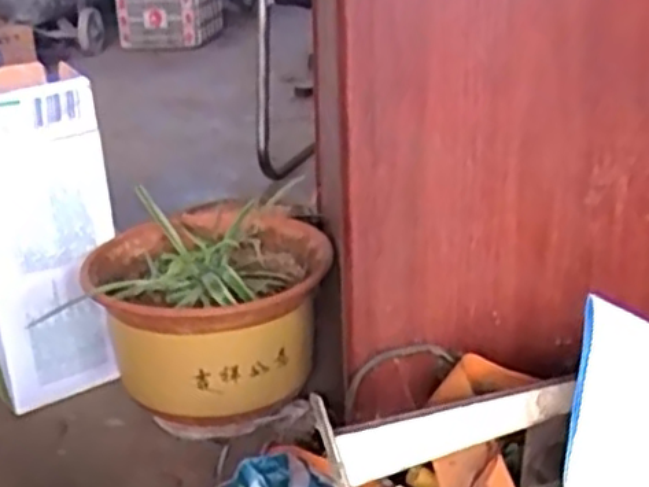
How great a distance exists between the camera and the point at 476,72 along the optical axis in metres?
0.628

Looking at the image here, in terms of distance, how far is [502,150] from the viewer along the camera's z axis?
0.658 metres

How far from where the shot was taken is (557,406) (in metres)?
0.543

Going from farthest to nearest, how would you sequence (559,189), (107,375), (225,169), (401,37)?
(225,169) > (107,375) > (559,189) > (401,37)

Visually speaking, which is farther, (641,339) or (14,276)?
(14,276)

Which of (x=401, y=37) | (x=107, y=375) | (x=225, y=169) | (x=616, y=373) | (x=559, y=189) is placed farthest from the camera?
(x=225, y=169)

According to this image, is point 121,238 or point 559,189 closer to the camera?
point 559,189

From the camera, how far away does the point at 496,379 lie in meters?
0.634

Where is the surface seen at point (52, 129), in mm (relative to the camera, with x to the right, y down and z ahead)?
(-300, -126, 925)

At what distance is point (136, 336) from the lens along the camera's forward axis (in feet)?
2.921

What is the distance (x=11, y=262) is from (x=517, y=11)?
0.627m

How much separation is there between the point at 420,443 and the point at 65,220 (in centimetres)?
58.5

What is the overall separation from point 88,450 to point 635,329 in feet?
2.207

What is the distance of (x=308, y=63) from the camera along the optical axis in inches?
107.05

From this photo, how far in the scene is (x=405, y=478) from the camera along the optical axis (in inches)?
26.82

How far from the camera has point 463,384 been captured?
624mm

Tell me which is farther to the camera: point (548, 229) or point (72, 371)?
point (72, 371)

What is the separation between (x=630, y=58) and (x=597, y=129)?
6.1cm

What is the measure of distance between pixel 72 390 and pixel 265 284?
289 millimetres

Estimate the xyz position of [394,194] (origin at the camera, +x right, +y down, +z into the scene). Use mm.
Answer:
(55, -39, 667)

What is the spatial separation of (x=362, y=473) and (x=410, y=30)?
305 millimetres

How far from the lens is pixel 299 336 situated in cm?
92.4

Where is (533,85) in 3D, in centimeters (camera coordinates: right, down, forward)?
(15.7, -11.9, 64.5)
